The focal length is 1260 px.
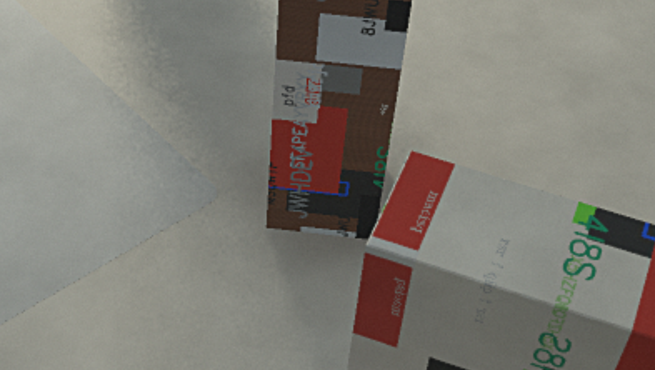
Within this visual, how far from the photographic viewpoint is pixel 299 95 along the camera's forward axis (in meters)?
0.731

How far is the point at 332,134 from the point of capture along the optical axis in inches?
29.58

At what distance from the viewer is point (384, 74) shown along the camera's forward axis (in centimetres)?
71.4

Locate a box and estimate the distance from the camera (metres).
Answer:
[529,364], 0.559 metres

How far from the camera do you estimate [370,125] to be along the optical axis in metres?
0.744

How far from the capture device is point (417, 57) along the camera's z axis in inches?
37.13

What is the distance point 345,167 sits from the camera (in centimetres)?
77.1

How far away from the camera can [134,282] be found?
0.780 meters

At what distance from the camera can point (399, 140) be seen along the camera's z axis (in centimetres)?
88.2
